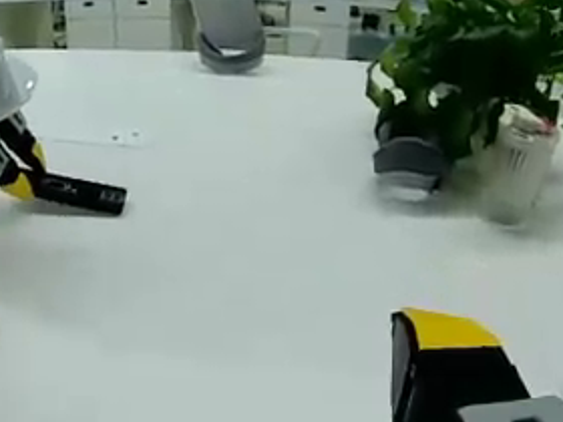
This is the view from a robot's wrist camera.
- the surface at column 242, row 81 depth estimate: 89.1 cm.
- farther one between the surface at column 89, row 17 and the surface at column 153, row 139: The surface at column 89, row 17.
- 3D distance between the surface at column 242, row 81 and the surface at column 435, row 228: 56.6 cm.
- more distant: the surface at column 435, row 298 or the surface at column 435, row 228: The surface at column 435, row 228.
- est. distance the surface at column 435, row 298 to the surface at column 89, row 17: 270.9 cm.
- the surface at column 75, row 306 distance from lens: 34.2 cm.
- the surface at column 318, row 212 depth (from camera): 51.1 cm.
